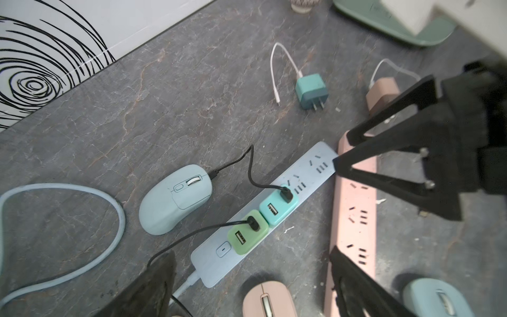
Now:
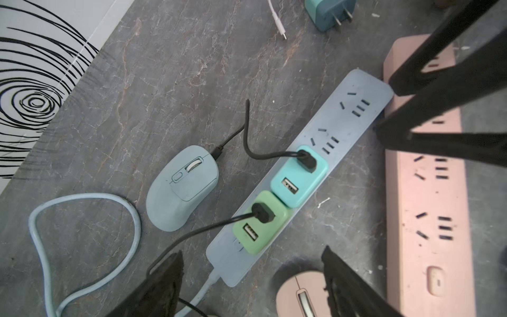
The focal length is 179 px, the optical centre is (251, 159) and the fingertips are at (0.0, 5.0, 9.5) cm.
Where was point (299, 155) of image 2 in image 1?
[283, 189]
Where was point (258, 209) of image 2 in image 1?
[252, 219]
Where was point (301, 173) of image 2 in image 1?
[281, 202]
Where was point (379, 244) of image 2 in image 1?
[323, 266]
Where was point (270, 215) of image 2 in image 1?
[258, 226]
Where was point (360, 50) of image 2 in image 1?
[326, 128]
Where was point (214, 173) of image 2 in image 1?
[209, 191]
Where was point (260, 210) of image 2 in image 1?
[253, 221]
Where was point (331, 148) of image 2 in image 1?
[300, 190]
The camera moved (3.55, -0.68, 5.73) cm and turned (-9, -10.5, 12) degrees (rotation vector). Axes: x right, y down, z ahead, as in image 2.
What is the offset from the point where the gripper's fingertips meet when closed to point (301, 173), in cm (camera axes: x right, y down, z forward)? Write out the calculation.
Same point in image 1: (281, 202)
Lens distortion: small
Corrected for the turn = (281, 202) rotated by (9, 10.5, -12) degrees = (321, 164)
Shift in x = 321 - 301 = 20 px
Pixels from centre = 321 - 251 = 70 px
Depth = (focal length * move right - pixels from centre * move ahead) / shift = (179 * 3.55 - 70 * 5.73) / 20 = (635.45 - 401.1) / 20 = 234.35 / 20 = 11.7 cm
Right of the camera = (x - centre x) * depth / focal length = (301 - 251) * 11.7 / 179 = 3.3 cm
Down from the camera = (y - centre y) * depth / focal length = (173 - 159) * 11.7 / 179 = 0.9 cm
Offset = (right, down, depth) - fingertips = (3.3, 0.9, 11.7) - (0.0, 5.0, 9.5) = (3.3, -4.1, 2.2) cm
Would closing now pinch that exact spot? no
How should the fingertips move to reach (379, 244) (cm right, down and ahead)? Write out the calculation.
Same point in image 1: (323, 266)
Lens distortion: small, but non-square pixels can throw off triangulation
Depth by eye ~ 16.6 cm
Right of the camera ~ 11.9 cm
Down from the camera ~ 7.5 cm
Offset = (right, down, depth) - fingertips = (11.9, 7.5, 16.6) - (0.0, 5.0, 9.5) = (11.9, 2.5, 7.1) cm
Would closing now pinch that exact spot? no
